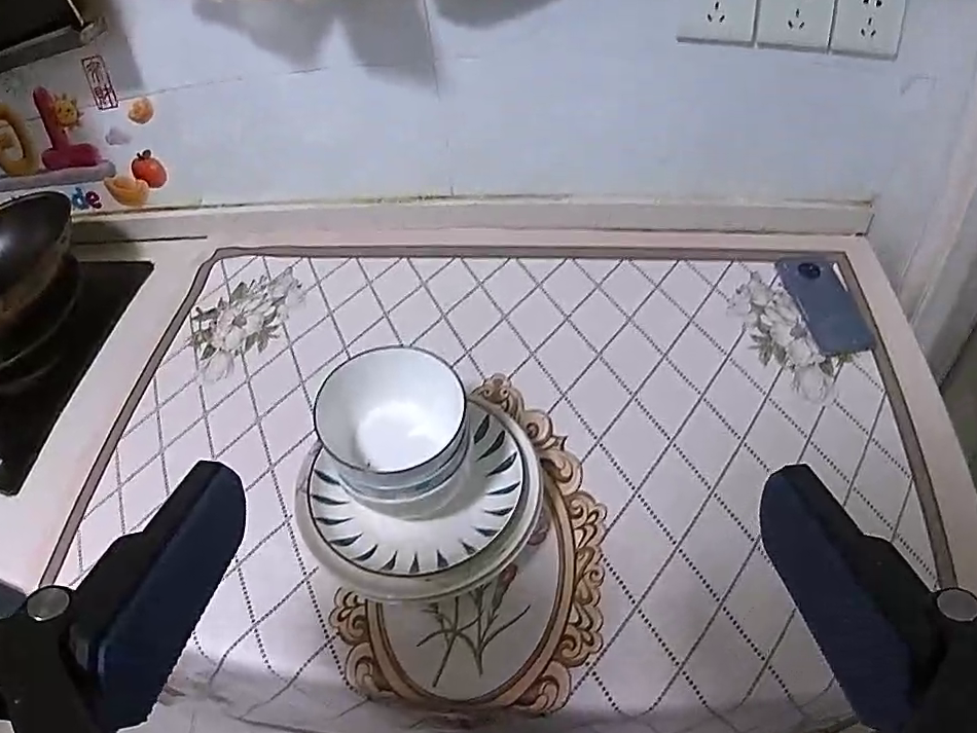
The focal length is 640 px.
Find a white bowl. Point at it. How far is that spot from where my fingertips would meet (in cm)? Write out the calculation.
Where the fingertips would meet: pixel (506, 459), depth ≈ 12.9 cm
White bowl: pixel (388, 412), depth ≈ 51.6 cm
Ahead = object depth - fingertip depth = 51.6 - 12.9 = 38.7 cm
Right of the fingertips ≈ -9.4 cm
Down from the fingertips ≈ 7.0 cm
Total distance = √(ahead² + right² + down²) = √(38.7² + (-9.4)² + 7.0²) = 40.4 cm
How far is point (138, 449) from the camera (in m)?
0.59
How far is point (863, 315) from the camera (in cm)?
65.1
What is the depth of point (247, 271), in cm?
80.2
